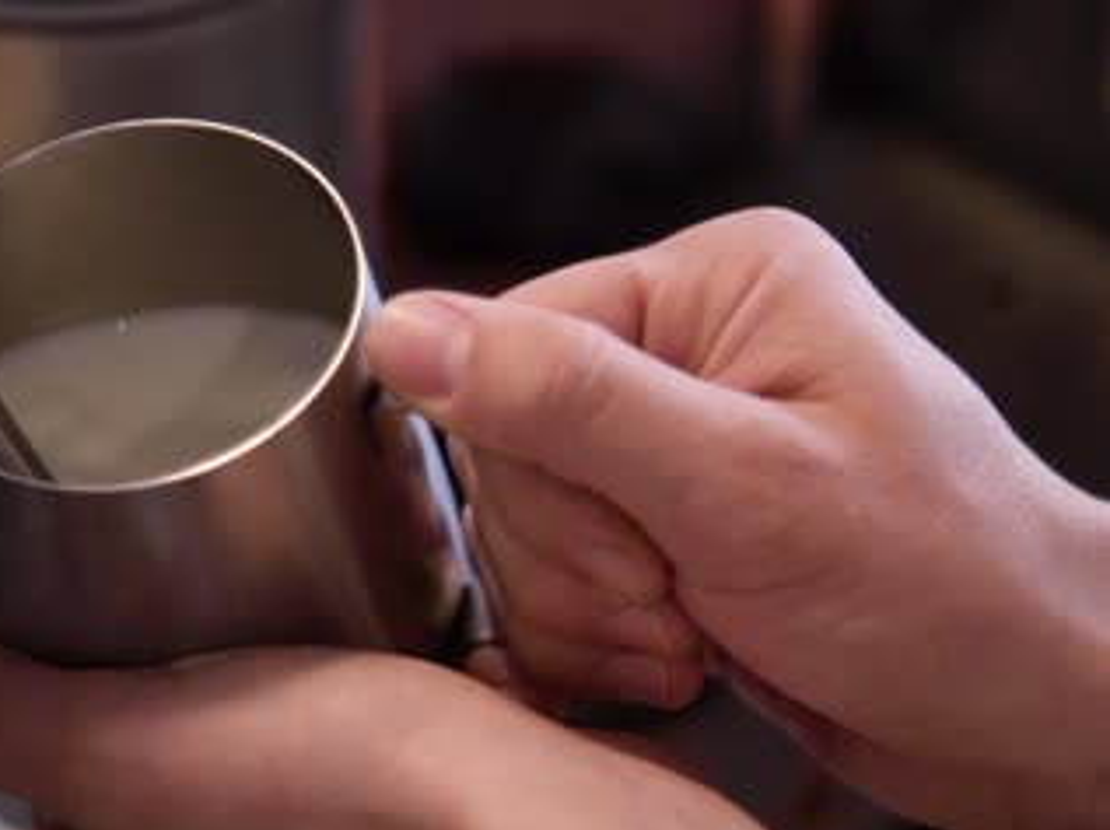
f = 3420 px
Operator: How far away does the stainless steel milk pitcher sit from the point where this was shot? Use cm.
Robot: approximately 53 centimetres
